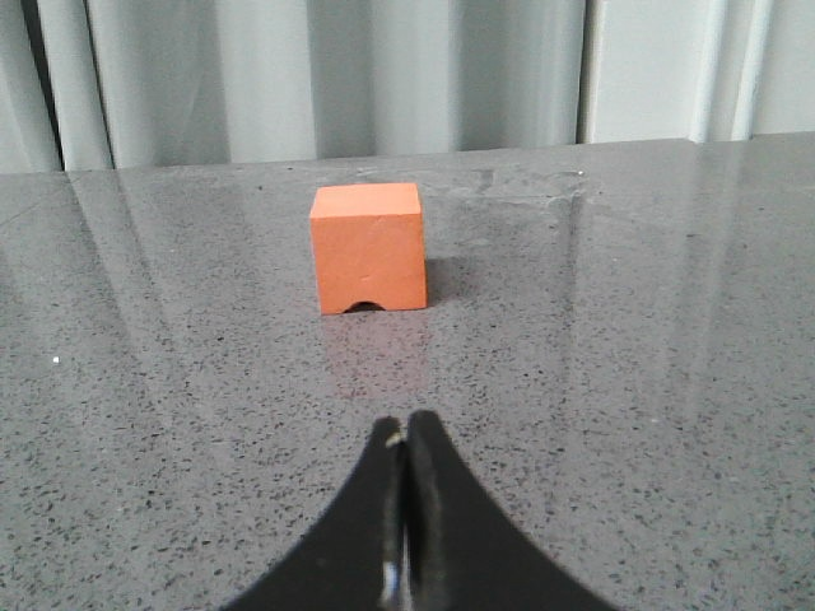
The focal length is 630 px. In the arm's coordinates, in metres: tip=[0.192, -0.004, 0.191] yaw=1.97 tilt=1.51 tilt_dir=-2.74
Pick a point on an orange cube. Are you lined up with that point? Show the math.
Orange cube: pixel (367, 246)
Going straight down, the gripper lands: below the image
Error right in the image ≈ -0.027 m
Error up in the image ≈ 0.235 m
Image right, in the arm's axes = (cos(yaw), sin(yaw)) = (cos(1.97), sin(1.97)) = (-0.389, 0.921)
Image up, in the arm's axes = (-sin(yaw), cos(yaw)) = (-0.921, -0.389)
Move = error right · image right + error up · image up = -0.027 · (-0.389, 0.921) + 0.235 · (-0.921, -0.389) = (-0.206, -0.116) m
Goal = tip + move = (0.192, -0.004) + (-0.206, -0.116) = (-0.014, -0.120) m
Length of the move = √((-0.206)² + (-0.116)²) = 0.236 m
Lined up (within 0.02 m)? 0.236 ≥ 0.02, so no
